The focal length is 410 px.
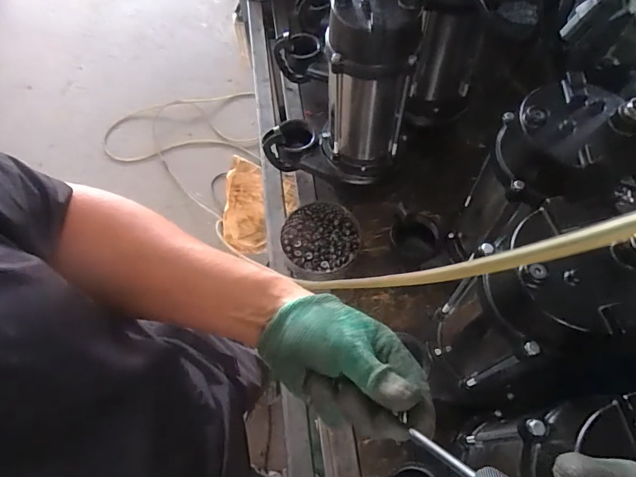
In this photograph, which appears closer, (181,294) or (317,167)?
(181,294)

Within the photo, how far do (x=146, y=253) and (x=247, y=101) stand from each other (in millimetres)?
1725

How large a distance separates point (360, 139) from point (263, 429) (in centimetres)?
105.0

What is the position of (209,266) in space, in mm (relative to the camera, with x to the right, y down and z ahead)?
(-95, 24, 361)

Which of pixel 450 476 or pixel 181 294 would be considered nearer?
pixel 181 294

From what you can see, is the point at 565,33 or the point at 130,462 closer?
the point at 130,462

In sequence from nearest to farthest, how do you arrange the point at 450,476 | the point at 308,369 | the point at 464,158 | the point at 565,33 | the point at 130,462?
the point at 130,462 → the point at 308,369 → the point at 565,33 → the point at 450,476 → the point at 464,158

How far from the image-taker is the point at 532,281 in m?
0.32

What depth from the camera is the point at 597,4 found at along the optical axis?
0.33m

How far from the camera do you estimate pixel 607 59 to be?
78.1 cm

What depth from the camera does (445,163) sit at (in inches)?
35.58

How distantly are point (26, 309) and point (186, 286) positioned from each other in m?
0.14

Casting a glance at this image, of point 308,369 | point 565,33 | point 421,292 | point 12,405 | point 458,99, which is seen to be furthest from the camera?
point 458,99

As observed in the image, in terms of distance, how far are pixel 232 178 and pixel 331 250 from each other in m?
0.76

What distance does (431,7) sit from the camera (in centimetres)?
59.6

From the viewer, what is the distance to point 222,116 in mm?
1975

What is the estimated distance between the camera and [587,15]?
0.34 m

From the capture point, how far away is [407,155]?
883 millimetres

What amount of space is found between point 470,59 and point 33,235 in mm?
646

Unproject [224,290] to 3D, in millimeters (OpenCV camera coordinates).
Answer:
(-80, 44, 355)

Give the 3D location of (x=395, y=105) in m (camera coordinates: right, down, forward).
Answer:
(0.110, -0.188, 0.585)

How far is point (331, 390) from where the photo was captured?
0.32 metres

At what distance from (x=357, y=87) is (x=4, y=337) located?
491mm
